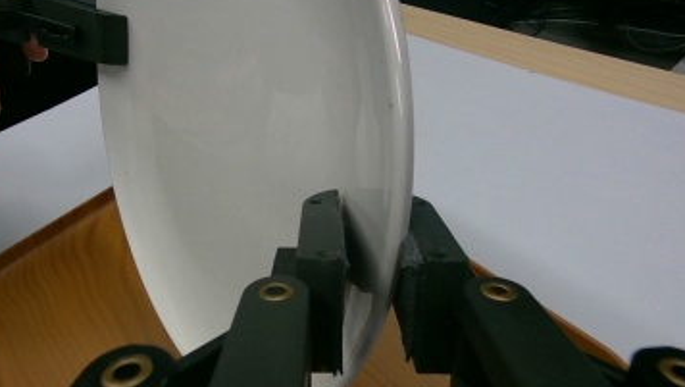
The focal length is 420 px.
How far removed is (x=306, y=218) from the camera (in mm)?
86

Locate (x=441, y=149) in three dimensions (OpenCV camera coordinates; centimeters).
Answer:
(8.3, -3.7, 35.8)

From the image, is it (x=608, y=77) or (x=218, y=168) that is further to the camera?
(x=608, y=77)

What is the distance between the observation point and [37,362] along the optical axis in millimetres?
260

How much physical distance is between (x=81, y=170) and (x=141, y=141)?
10.20 inches

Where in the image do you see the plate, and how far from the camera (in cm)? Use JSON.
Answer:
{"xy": [249, 135], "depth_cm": 14.7}

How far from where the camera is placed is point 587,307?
9.59 inches

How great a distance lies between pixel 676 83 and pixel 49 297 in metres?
0.583

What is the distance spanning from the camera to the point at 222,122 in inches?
6.37

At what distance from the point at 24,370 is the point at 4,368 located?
0.050 ft

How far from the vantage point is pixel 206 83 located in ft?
0.544

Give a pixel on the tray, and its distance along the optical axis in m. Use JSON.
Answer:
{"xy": [37, 309], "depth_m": 0.291}

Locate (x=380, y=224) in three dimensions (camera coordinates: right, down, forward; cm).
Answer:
(0.7, 0.6, 8.1)

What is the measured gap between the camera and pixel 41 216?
367 mm

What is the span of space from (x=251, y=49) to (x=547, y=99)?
1.104 ft

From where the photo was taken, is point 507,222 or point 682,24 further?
point 682,24

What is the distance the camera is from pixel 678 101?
0.398m

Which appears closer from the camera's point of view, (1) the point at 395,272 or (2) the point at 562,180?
(1) the point at 395,272

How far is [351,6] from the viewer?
0.086 meters
